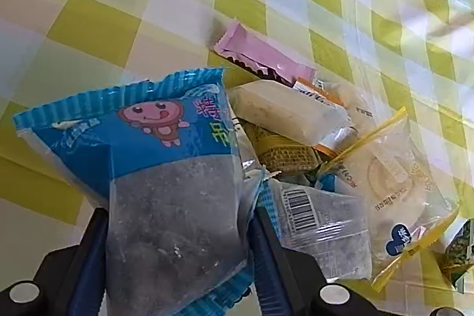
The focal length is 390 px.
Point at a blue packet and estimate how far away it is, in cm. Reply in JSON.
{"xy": [149, 151], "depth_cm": 11.7}
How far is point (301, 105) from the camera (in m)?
0.260
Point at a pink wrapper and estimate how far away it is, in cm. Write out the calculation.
Position in the image: (241, 47)
Edge pixels: (223, 35), (296, 80)
Span in pixels = √((296 - 223)² + (80 - 35)²) = 86 px
Real span ≈ 6.8 cm
Distance = focal length × real span / span in pixels = 390 × 6.8 / 86 = 30.8 cm
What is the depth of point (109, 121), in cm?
12.5
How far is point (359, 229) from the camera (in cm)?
21.2
